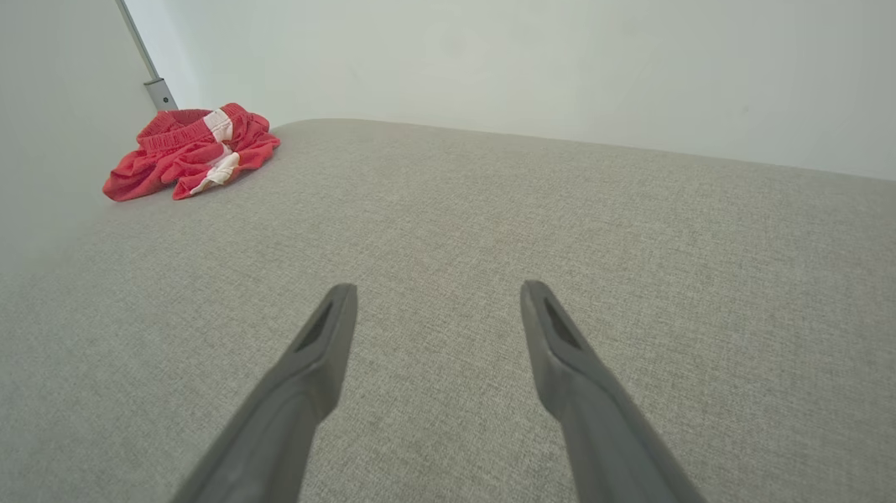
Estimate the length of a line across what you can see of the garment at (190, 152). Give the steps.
Physical span ≈ 16.9 cm
Endpoints: (121, 160), (279, 143)
Apparent span = √((279 - 121)² + (160 - 143)²) = 159 px
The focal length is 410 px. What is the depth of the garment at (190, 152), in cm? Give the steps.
Depth = focal length · physical span / apparent span = 410 · 16.9 / 159 = 43.6 cm
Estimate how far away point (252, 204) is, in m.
0.353
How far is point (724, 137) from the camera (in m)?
0.471
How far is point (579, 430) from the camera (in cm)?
7.4
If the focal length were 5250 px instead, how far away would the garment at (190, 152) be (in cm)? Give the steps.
Depth = focal length · physical span / apparent span = 5250 · 16.9 / 159 = 558.0 cm
